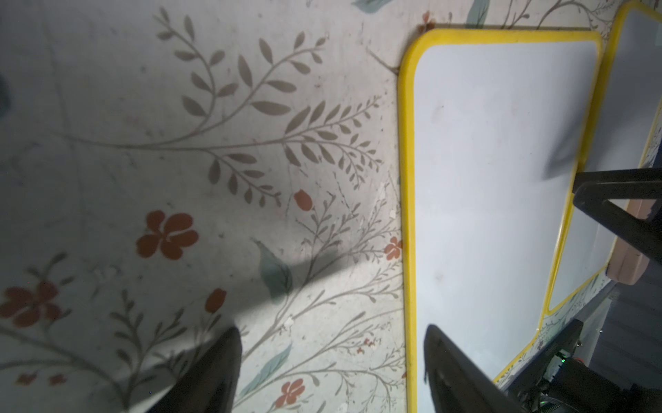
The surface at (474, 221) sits 160 mm from the camera.
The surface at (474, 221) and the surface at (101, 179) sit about 190 mm from each other.
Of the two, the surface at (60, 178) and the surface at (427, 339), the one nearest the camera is the surface at (60, 178).
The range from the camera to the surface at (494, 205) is 168 mm.
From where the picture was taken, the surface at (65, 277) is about 66 mm away.
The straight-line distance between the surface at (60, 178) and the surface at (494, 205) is 218 mm.
